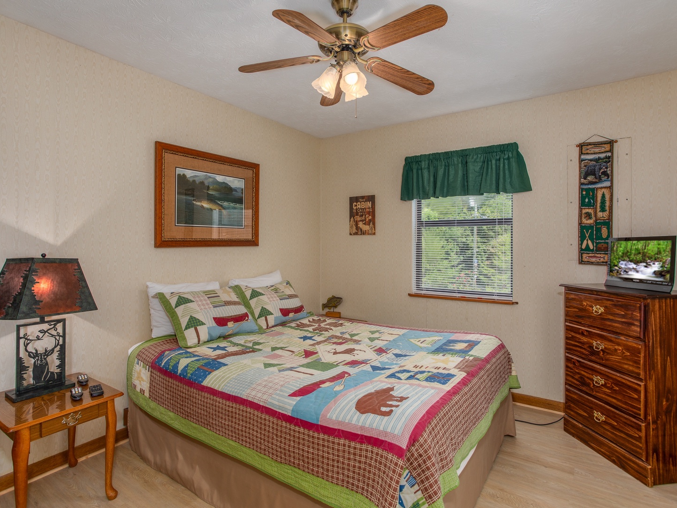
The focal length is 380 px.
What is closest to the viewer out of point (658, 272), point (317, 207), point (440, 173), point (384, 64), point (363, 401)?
point (363, 401)

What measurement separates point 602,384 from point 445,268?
5.22 ft

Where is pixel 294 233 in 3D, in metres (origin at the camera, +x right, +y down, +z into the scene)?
(-0.48, -0.23, 4.17)

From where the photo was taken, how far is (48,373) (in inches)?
85.6

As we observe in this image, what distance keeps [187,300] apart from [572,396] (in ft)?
9.37

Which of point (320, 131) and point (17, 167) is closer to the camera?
point (17, 167)

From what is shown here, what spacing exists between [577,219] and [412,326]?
5.81ft

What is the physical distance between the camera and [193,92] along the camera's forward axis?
3.15 m

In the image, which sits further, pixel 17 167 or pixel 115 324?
pixel 115 324

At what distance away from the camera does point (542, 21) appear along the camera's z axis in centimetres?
212

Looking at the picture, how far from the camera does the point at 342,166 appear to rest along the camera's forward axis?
4.36 metres

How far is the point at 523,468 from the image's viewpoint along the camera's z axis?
2.34 meters

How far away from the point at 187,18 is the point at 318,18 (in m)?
0.74

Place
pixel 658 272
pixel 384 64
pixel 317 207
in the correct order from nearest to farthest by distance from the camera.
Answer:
pixel 384 64 → pixel 658 272 → pixel 317 207

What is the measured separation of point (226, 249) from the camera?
342 cm

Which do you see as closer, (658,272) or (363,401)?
(363,401)

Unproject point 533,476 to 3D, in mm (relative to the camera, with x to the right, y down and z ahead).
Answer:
(1170, 1334, 2261)

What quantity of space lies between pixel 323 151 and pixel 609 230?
298 centimetres

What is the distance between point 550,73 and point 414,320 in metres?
2.41

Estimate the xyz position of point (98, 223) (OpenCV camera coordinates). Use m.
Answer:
(-1.61, -0.21, 2.59)

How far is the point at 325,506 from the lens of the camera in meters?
1.56

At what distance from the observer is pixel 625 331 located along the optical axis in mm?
2324

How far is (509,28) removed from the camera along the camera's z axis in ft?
7.19
